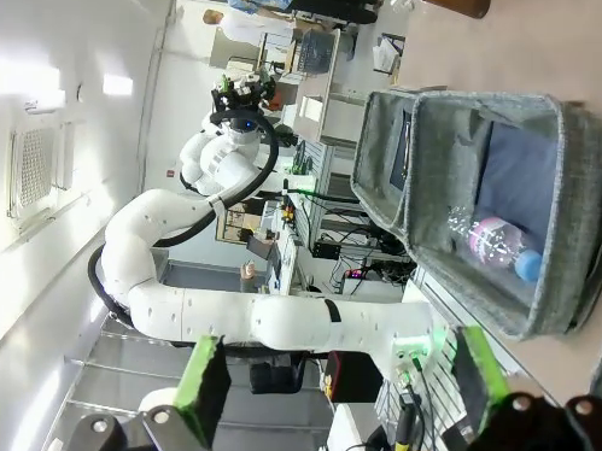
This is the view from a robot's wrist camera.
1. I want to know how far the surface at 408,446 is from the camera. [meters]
0.88 m
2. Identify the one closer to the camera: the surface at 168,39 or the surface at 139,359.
the surface at 139,359
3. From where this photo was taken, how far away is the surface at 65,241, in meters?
3.33 m
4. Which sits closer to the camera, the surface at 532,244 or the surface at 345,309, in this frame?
the surface at 532,244
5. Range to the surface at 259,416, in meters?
3.75 m
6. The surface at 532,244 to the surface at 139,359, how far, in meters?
4.21 m
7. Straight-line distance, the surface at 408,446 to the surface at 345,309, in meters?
0.36 m
